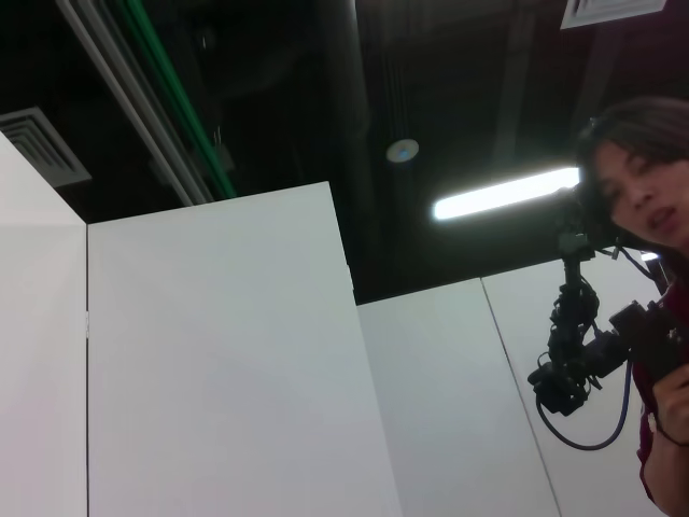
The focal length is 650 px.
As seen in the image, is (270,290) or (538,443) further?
(538,443)

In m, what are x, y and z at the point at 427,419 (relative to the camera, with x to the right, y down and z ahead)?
(0.202, 0.352, 1.466)

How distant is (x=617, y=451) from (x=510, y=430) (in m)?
0.212

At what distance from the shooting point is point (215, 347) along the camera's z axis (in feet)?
3.103

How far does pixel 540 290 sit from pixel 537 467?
411 millimetres

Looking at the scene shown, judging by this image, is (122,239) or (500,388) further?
(500,388)

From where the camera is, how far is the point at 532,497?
4.426ft

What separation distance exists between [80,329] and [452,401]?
2.779 feet

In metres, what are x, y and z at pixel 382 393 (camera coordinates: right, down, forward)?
(0.104, 0.305, 1.515)

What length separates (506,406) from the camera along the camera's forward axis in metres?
1.449

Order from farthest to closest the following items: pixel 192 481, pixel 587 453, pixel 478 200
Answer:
1. pixel 478 200
2. pixel 587 453
3. pixel 192 481

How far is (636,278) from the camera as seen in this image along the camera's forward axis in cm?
154.2

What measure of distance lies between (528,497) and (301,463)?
2.262 feet

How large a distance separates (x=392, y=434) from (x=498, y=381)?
0.267 m

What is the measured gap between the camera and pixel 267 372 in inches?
36.44

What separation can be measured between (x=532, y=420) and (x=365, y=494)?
700 millimetres

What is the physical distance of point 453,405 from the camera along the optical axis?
4.830ft

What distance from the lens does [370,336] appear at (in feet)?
5.258

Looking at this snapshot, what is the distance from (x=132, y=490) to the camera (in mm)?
846

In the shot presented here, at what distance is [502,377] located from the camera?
1.482m

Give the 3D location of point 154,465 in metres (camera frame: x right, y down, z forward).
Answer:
(-0.238, 0.266, 0.862)

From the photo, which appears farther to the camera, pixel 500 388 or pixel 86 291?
pixel 500 388

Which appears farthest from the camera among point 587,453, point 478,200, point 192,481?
point 478,200
